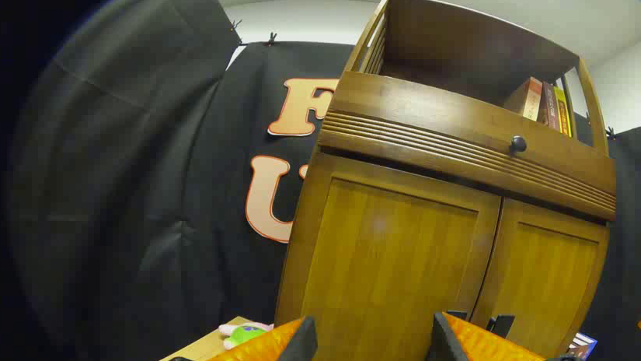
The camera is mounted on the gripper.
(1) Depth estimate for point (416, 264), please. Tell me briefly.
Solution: The range from the camera to point (416, 264) is 11.8 in.
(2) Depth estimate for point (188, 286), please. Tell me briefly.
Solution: The range from the camera to point (188, 286) is 31.1 in.
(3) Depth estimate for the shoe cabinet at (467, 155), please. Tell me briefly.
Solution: The range from the camera to the shoe cabinet at (467, 155) is 11.8 in.
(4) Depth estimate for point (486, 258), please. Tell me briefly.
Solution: The range from the camera to point (486, 258) is 11.0 in.
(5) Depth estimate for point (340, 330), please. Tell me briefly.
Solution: The range from the camera to point (340, 330) is 11.9 in.
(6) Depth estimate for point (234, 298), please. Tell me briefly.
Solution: The range from the camera to point (234, 298) is 34.3 in.
